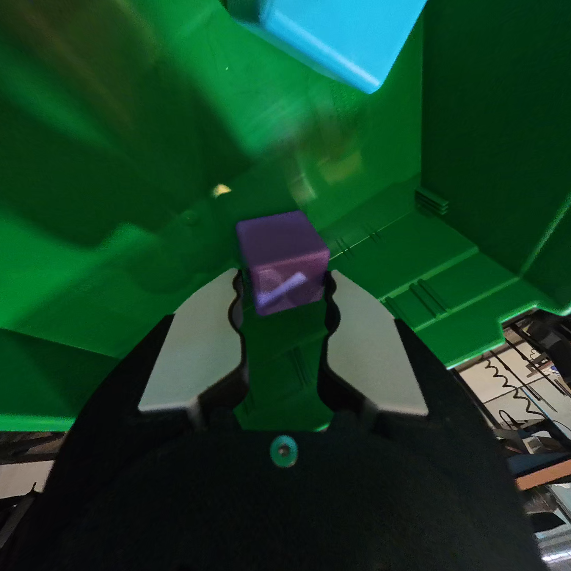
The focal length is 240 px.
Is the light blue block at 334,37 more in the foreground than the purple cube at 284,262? Yep
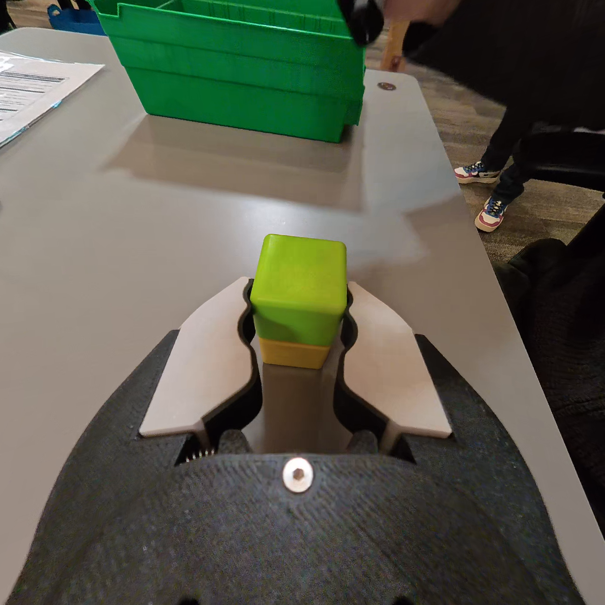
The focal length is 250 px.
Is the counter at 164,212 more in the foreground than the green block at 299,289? Nope
